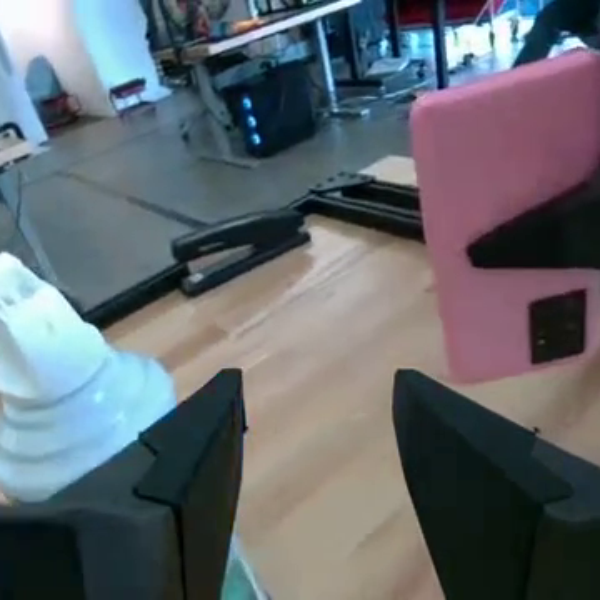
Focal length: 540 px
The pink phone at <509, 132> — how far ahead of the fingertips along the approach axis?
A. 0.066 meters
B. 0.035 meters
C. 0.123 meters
C. 0.123 meters
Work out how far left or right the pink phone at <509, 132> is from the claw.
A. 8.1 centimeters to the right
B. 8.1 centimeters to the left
A. 8.1 centimeters to the right
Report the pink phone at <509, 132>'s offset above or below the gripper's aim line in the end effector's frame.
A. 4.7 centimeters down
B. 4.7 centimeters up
B. 4.7 centimeters up
